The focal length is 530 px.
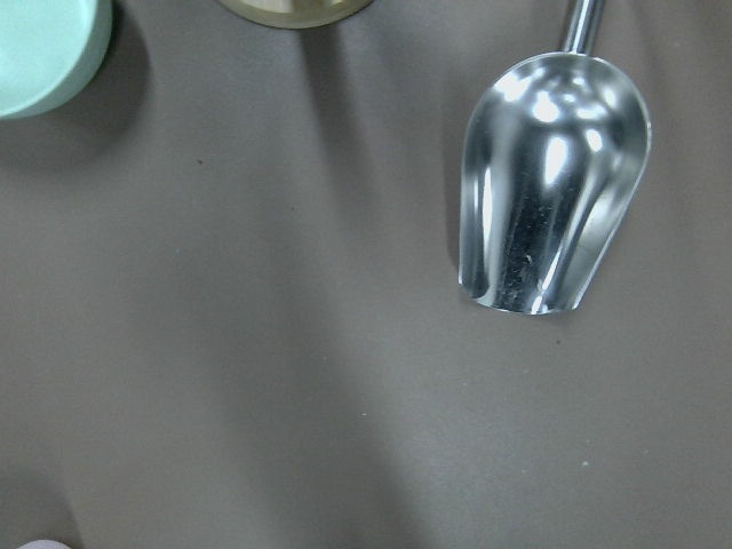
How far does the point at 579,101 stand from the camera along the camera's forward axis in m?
0.297

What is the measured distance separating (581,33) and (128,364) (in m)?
0.355

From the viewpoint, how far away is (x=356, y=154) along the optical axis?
1.089 ft

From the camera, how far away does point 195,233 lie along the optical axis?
340mm

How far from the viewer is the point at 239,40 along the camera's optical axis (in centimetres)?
33.0

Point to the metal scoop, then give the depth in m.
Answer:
[549,195], 0.303 m

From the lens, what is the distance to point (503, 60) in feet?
1.064

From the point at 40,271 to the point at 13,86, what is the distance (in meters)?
0.118

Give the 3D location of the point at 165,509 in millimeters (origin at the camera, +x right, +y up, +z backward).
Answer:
(-135, -160, -355)

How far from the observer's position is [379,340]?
0.340 meters

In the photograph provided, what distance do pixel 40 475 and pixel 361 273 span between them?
258 mm

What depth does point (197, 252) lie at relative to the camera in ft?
1.117

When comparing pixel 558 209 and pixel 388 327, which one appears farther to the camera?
pixel 388 327

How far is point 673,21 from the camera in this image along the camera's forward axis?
0.319 meters

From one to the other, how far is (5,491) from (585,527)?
39.0 centimetres

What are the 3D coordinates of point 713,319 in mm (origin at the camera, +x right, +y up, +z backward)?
(218, -30, -331)
